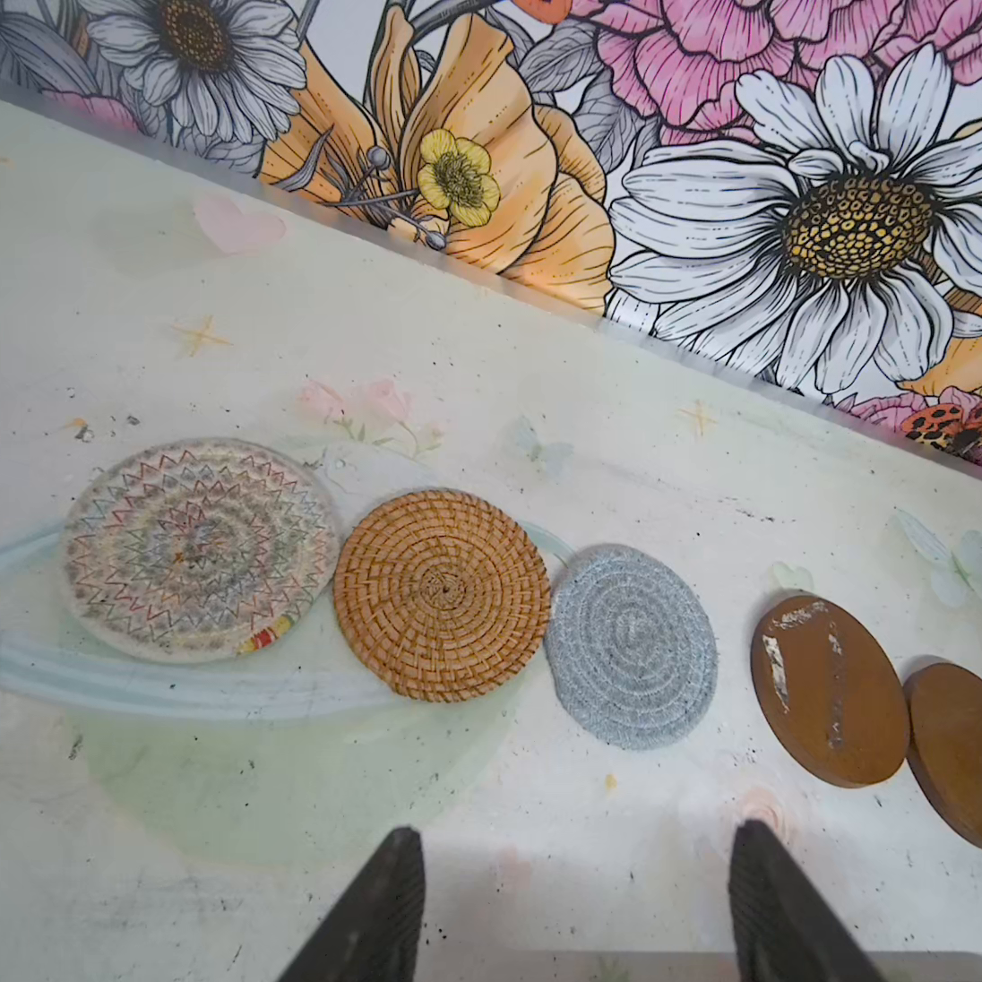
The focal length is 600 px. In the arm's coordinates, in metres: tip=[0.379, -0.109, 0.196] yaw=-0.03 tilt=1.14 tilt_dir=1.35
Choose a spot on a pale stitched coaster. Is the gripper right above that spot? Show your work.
Pale stitched coaster: pixel (197, 548)
Going straight down, the gripper lands at: (390, 945)
Gap right in the picture ≈ -0.109 m
Gap up in the picture ≈ 0.135 m
Picture right, in the arm's axes = (cos(yaw), sin(yaw)) = (cos(-0.03), sin(-0.03)) = (1.000, -0.030)
Picture up, in the arm's axes = (-sin(yaw), cos(yaw)) = (0.030, 1.000)
Move = gap right × picture right + gap up × picture up = -0.109 × (1.000, -0.030) + 0.135 × (0.030, 1.000) = (-0.105, 0.138) m
Goal = tip + move = (0.379, -0.109) + (-0.105, 0.138) = (0.274, 0.029) m
Distance to move = √((-0.105)² + 0.138²) = 0.173 m
Lined up (within 0.02 m)? 0.173 ≥ 0.02, so no
